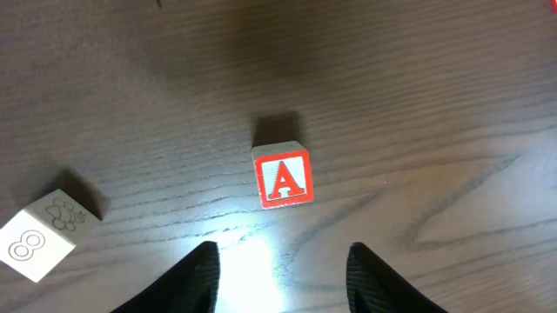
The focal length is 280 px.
Measured from the fingertips, the block at pixel (41, 235) is 12.5 cm away.
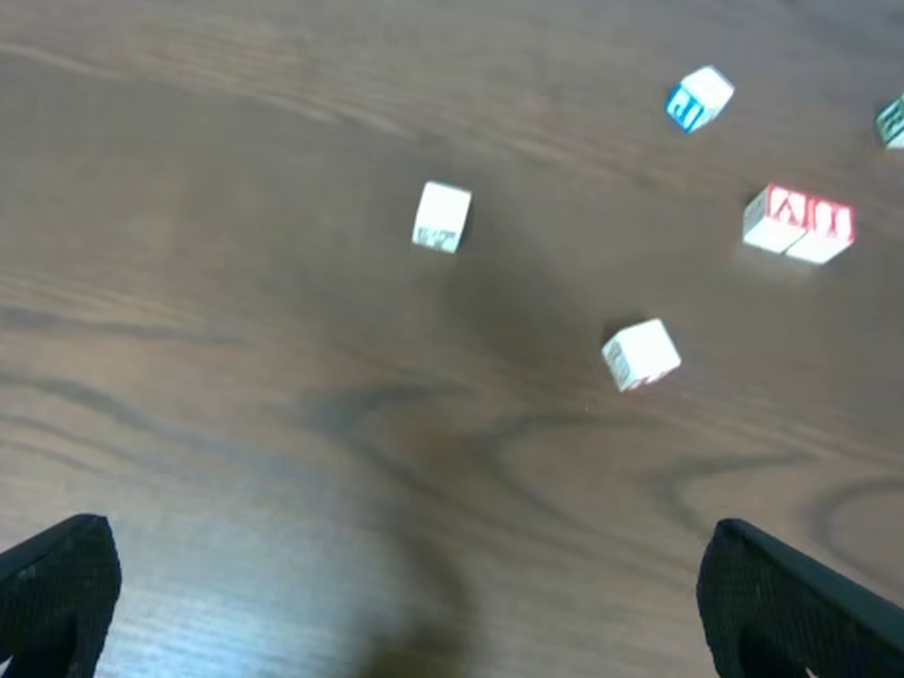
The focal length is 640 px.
Measured from the fingertips, the cube at pixel (641, 354) is 32.3 cm away.
